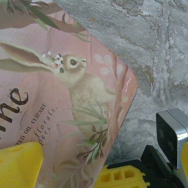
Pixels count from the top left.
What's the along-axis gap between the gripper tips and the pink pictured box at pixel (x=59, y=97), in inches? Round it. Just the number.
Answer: 1
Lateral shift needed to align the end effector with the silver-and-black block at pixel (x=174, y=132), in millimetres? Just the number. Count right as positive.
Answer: +52
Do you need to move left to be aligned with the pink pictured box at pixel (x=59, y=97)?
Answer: Yes
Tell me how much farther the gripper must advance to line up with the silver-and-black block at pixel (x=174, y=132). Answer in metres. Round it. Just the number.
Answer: 0.03
